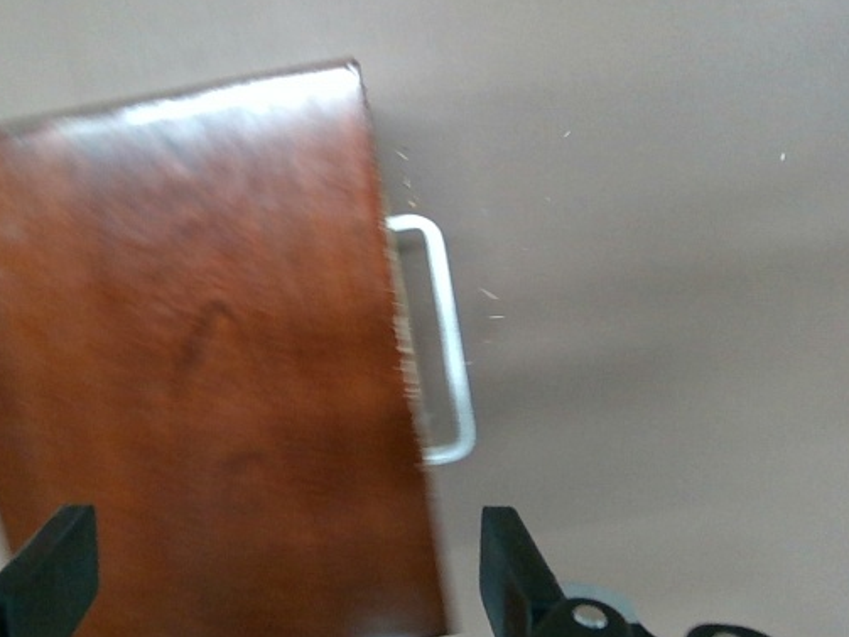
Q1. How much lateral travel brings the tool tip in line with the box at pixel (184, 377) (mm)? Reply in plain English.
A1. Lining my fingers up with the box at pixel (184, 377) takes a sideways move of 73 mm to the left.

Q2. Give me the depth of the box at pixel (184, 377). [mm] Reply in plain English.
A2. The depth of the box at pixel (184, 377) is 369 mm.

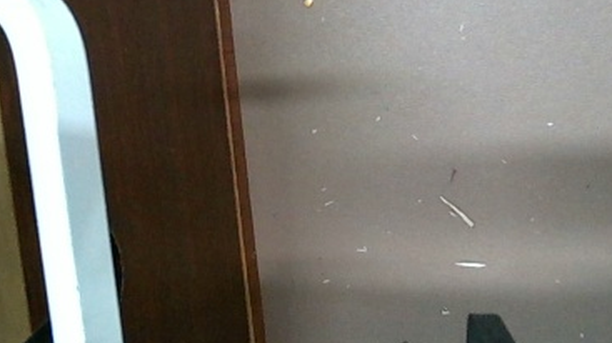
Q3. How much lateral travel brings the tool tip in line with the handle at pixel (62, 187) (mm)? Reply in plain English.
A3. Lining my fingers up with the handle at pixel (62, 187) takes a sideways move of 39 mm to the left.

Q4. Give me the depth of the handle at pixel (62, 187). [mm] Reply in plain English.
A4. The depth of the handle at pixel (62, 187) is 123 mm.

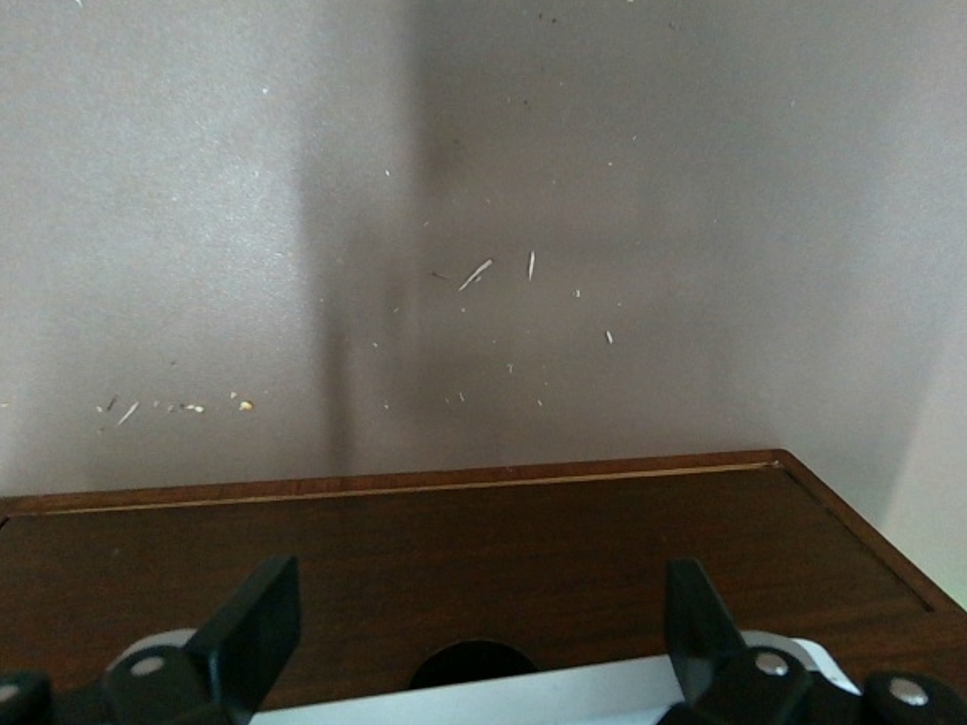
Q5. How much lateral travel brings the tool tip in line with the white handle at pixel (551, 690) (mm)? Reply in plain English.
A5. Lining my fingers up with the white handle at pixel (551, 690) takes a sideways move of 17 mm to the right.

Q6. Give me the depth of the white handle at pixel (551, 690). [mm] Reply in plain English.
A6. The depth of the white handle at pixel (551, 690) is 143 mm.

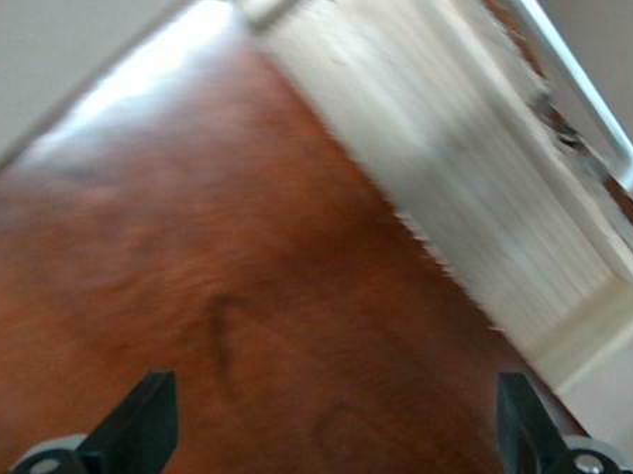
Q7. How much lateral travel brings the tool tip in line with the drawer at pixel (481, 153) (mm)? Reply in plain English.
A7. Lining my fingers up with the drawer at pixel (481, 153) takes a sideways move of 85 mm to the right.

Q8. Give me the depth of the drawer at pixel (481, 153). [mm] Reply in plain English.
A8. The depth of the drawer at pixel (481, 153) is 374 mm.

